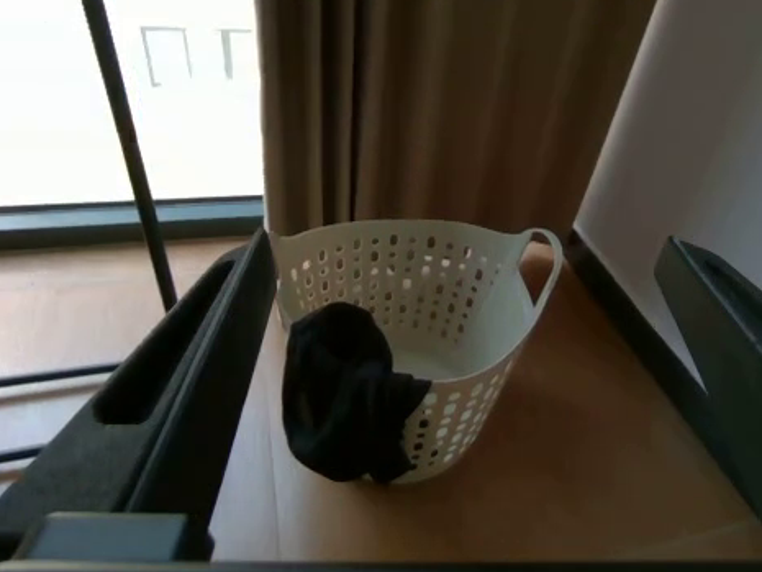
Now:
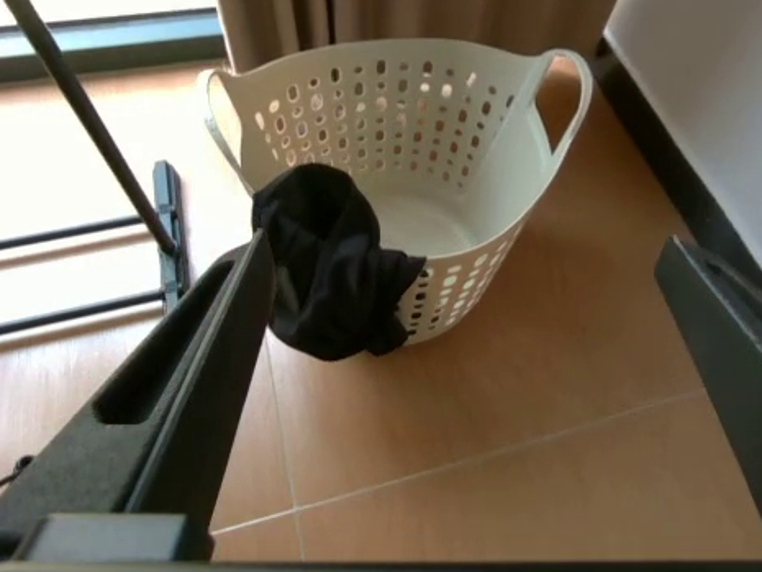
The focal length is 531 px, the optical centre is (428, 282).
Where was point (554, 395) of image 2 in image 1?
[547, 539]
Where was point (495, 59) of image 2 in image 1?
[486, 236]
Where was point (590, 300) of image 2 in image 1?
[577, 450]
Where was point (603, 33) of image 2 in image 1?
[573, 226]
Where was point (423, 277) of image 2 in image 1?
[428, 401]
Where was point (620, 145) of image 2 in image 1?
[596, 318]
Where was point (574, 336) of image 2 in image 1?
[563, 483]
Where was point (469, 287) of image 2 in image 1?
[466, 419]
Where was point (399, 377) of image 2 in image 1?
[395, 515]
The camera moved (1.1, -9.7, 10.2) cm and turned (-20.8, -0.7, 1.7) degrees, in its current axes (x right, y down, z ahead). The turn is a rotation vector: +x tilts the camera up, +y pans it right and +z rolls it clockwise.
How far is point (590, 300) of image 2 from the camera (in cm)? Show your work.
Match in image 1: (577, 450)
Lens distortion: small
With the camera's turn undone = (577, 450) rotated by (20.8, 0.7, -1.7) degrees = (579, 248)
Parallax in y = 248 - 300 = -52 px
Pixels from centre = 248 - 282 = -34 px
Depth = (focal length × move down - pixels from centre × move ahead) / parallax = (531 × (-9.7) - (-34) × 10.2) / (-52) = (-5150.7 - (-346.8)) / (-52) = -4803.9 / (-52) = 92.4 cm
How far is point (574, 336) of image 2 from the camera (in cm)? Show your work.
Match in image 1: (563, 483)
Lens distortion: small
With the camera's turn undone = (563, 483) rotated by (20.8, 0.7, -1.7) degrees = (564, 278)
Parallax in y = 278 - 336 = -58 px
Pixels from centre = 278 - 282 = -4 px
Depth = (focal length × move down - pixels from centre × move ahead) / parallax = (531 × (-9.7) - (-4) × 10.2) / (-58) = (-5150.7 - (-40.8)) / (-58) = -5109.9 / (-58) = 88.1 cm
